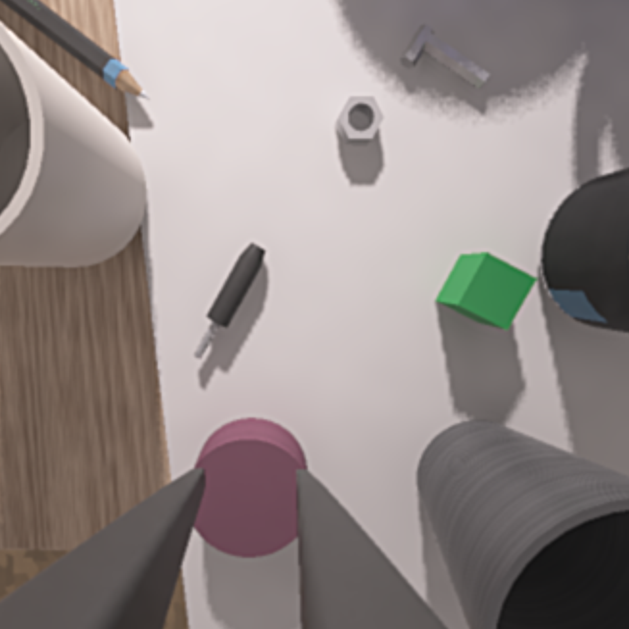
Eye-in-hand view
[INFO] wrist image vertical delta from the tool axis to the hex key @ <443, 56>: Up: 142 mm.
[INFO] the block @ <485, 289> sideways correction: Right: 86 mm.
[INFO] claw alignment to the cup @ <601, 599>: Right: 122 mm, down: 59 mm.
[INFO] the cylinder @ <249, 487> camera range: 162 mm.
